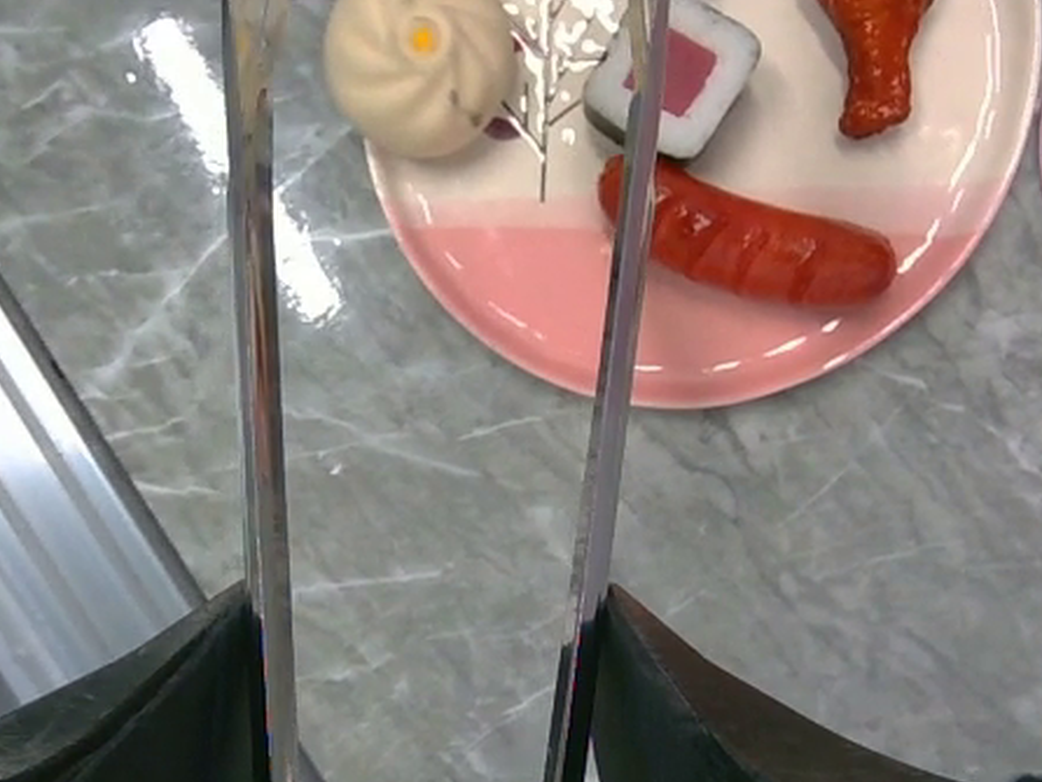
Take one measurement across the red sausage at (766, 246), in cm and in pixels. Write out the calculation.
Real size ≈ 2.7 cm
Endpoints: (750, 296), (779, 209)
Size in pixels = √((779 - 750)² + (296 - 209)²) = 92 px
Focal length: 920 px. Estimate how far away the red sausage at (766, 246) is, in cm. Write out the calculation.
Depth = focal length × real size / size in pixels = 920 × 2.7 / 92 = 27.0 cm
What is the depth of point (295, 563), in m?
0.353
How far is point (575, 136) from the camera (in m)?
0.303
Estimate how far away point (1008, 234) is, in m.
0.296
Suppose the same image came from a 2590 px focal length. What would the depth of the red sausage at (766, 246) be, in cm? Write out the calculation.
Depth = focal length × real size / size in pixels = 2590 × 2.7 / 92 = 76.0 cm
